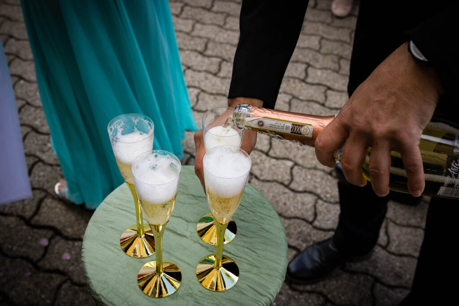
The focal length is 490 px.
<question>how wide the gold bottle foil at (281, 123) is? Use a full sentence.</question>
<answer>In reality, the gold bottle foil at (281, 123) is 3.2cm wide.</answer>
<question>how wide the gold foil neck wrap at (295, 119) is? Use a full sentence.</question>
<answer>In reality, the gold foil neck wrap at (295, 119) is 3.2cm wide.</answer>
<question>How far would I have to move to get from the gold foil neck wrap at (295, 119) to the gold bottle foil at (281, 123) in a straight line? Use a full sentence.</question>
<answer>The straight-line distance between the gold foil neck wrap at (295, 119) and the gold bottle foil at (281, 123) is 1.8cm.</answer>
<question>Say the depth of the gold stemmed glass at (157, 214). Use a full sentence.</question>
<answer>The z-distance from the camera to the gold stemmed glass at (157, 214) is 56.6cm.</answer>
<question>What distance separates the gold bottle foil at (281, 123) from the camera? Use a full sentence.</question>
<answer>From where the picture was taken, the gold bottle foil at (281, 123) is about 58.5cm away.</answer>
